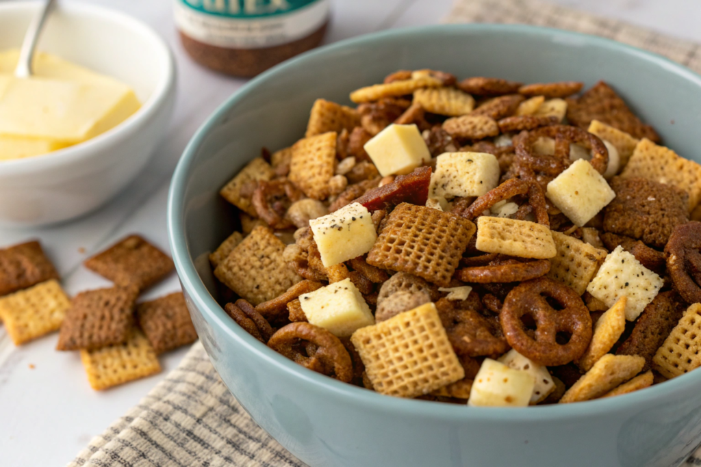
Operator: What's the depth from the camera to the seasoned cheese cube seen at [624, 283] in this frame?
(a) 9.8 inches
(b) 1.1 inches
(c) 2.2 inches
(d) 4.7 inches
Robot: a
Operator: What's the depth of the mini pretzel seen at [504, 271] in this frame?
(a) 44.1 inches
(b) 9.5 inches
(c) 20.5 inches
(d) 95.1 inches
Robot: b
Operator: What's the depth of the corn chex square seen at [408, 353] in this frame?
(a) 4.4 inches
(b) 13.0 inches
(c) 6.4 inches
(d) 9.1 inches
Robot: d
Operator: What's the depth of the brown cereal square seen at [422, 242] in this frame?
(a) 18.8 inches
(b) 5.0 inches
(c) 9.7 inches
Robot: c
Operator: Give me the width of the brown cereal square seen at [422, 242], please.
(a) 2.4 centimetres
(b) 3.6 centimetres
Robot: a
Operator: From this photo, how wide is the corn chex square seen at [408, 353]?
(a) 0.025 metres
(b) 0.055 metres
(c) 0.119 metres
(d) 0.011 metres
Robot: a
